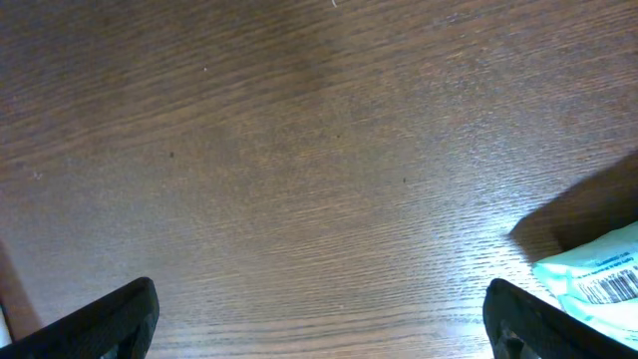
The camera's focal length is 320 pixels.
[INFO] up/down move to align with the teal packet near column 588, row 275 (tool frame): 3.8 cm down
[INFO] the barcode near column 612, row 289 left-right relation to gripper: right
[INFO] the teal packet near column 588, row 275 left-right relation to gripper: right
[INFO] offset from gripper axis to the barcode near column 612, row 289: 14.0 cm right, then 4.0 cm down
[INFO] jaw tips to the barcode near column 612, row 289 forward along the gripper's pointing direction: 4.6 cm
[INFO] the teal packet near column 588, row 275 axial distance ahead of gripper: 5.3 cm
